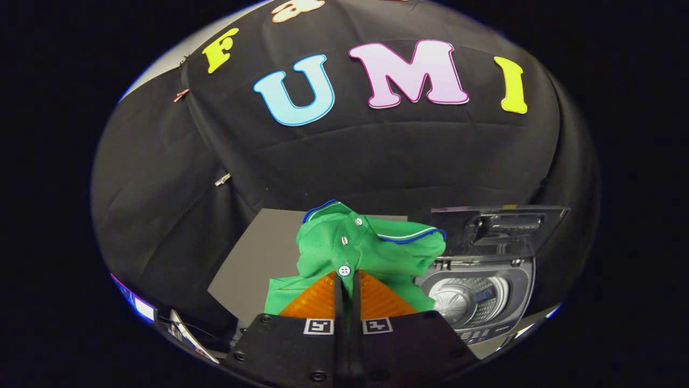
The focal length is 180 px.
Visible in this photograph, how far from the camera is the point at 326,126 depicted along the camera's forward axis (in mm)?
651

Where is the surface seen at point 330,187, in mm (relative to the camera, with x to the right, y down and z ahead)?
(-99, -82, 918)

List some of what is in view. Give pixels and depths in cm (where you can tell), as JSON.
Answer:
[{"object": "grey table", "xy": [258, 253], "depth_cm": 34.5}, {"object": "green polo shirt", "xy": [377, 250]}, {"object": "small top-loading washing machine", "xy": [479, 294], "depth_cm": 46.5}]

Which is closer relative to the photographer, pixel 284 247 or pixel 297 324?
pixel 297 324

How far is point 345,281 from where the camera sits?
0.122 meters

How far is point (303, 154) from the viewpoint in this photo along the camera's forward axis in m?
0.777

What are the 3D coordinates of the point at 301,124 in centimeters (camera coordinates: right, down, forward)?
(-19.8, -36.7, 65.5)

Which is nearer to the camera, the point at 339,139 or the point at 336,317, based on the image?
the point at 336,317

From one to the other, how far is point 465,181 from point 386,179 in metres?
0.394

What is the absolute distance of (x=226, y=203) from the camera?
921 millimetres

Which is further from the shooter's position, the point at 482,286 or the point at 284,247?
the point at 482,286

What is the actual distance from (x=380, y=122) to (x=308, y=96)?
0.990 feet

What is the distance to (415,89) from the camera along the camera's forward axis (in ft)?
1.511

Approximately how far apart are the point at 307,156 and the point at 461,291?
101.9 cm

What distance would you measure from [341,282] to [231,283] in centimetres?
35.2

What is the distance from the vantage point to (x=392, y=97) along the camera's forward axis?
1.676 feet

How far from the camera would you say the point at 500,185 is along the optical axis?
2.147 ft

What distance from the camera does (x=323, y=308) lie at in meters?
0.083
